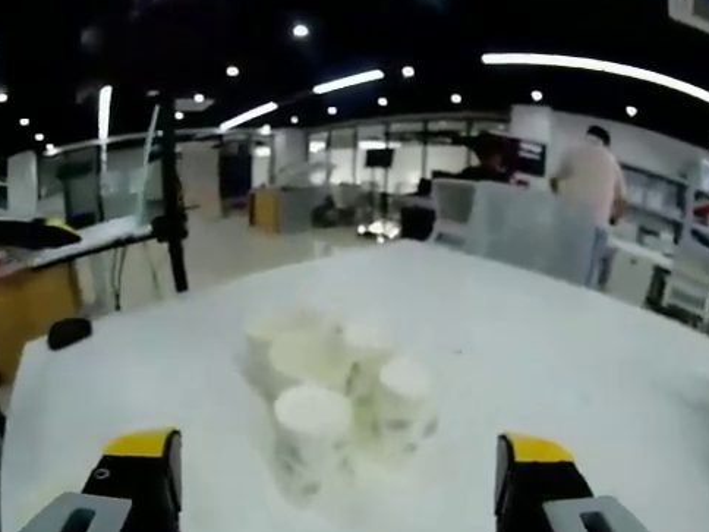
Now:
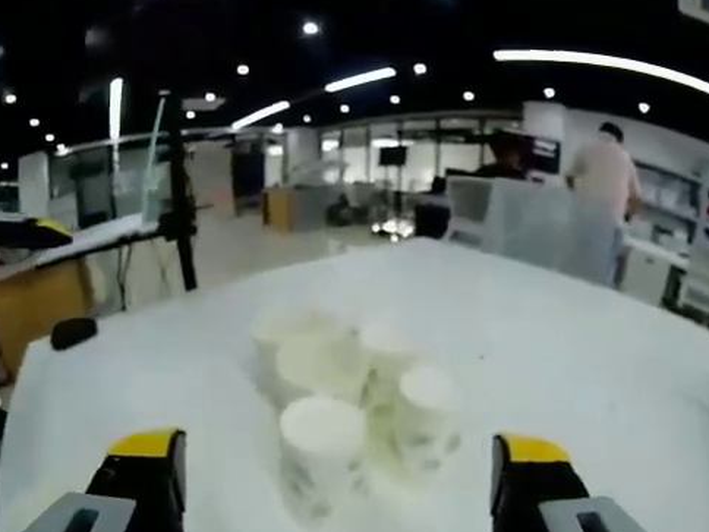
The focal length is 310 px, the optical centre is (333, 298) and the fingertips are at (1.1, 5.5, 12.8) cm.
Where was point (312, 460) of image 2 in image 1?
[303, 441]
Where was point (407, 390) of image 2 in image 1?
[387, 381]
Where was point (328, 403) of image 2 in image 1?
[317, 392]
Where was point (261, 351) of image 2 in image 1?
[253, 347]
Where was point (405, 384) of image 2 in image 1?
[384, 376]
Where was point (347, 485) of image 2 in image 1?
[334, 463]
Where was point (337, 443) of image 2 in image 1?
[324, 425]
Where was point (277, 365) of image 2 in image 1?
[269, 360]
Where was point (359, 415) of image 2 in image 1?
[344, 402]
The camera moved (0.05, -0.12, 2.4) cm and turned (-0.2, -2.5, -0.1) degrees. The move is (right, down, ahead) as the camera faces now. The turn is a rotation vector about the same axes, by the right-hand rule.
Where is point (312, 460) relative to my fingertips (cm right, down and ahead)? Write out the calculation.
In image 1: (303, 441)
Lens distortion: too large to triangulate
Estimated depth ≈ 15.3 cm
Right of the camera ≈ -1.2 cm
Down from the camera ≈ 8.9 cm
Offset = (right, down, depth) − fingertips = (-1.2, 8.9, 15.3) − (1.1, 5.5, 12.8) = (-2.3, 3.4, 2.5) cm
Between the fingers? no
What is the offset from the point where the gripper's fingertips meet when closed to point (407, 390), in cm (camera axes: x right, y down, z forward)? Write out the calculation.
In image 1: (387, 381)
Lens distortion: too large to triangulate
Estimated depth ≈ 19.6 cm
Right of the camera ≈ 4.9 cm
Down from the camera ≈ 6.1 cm
Offset = (right, down, depth) − fingertips = (4.9, 6.1, 19.6) − (1.1, 5.5, 12.8) = (3.8, 0.6, 6.8) cm
Between the fingers? no
